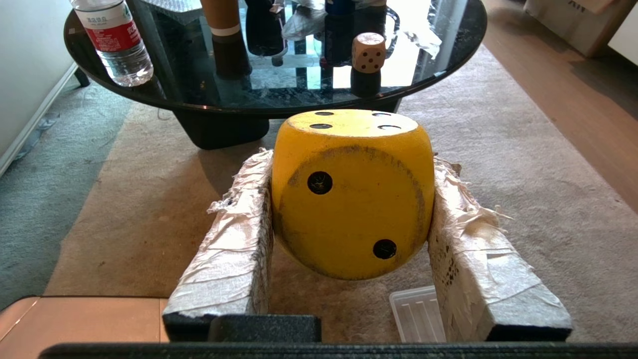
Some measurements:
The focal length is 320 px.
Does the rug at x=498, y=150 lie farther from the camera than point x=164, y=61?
Yep
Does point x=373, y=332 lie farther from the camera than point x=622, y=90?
Nope
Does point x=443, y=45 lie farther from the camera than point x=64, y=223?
Nope
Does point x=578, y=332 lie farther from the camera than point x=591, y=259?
Nope
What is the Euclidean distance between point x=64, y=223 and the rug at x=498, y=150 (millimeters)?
1293
